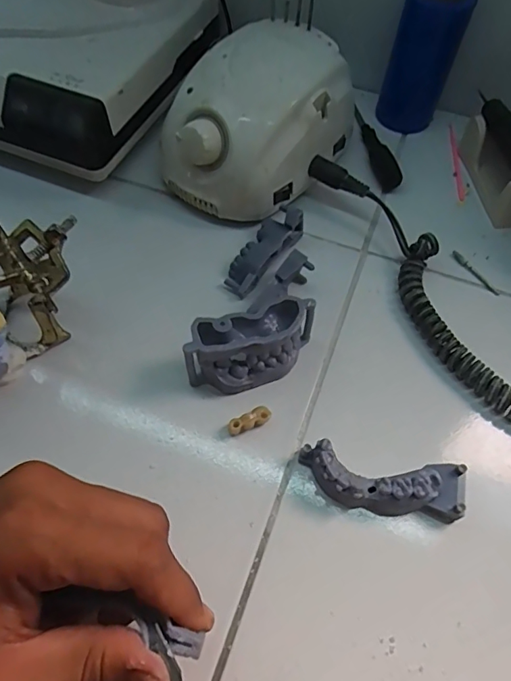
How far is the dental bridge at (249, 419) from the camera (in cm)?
28.4
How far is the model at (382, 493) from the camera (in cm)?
26.4
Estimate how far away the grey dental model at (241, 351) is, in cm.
29.1
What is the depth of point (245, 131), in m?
0.32
